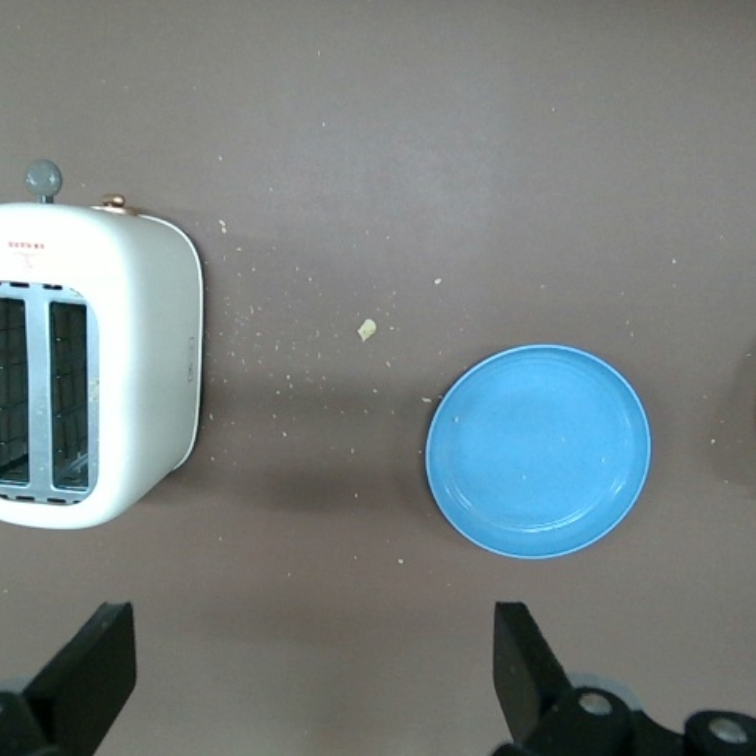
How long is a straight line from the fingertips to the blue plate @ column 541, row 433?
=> 42.9 cm
